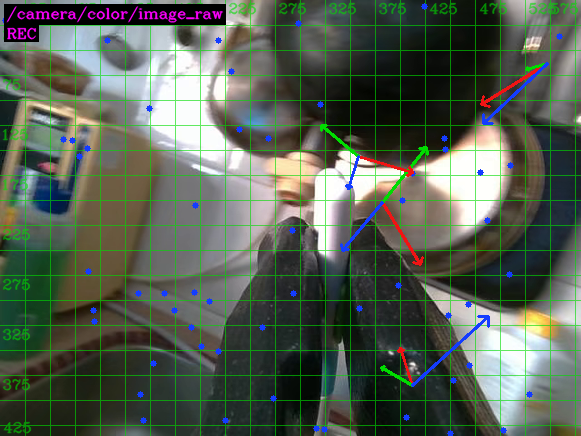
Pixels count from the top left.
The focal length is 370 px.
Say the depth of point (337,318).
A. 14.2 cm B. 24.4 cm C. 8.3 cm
C
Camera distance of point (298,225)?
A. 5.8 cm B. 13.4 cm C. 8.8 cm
C
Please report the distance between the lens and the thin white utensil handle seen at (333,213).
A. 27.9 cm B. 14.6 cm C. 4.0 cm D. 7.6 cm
D
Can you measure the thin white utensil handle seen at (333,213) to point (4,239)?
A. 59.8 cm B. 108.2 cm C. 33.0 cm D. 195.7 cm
A
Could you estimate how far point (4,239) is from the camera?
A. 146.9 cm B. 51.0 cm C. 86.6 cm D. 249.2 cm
B
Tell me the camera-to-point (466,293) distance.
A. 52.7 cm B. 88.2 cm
A
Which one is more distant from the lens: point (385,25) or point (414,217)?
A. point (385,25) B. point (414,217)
B
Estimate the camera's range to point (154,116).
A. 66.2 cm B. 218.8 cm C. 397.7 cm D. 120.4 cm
A
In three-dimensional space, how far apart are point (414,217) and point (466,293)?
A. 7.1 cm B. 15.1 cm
B
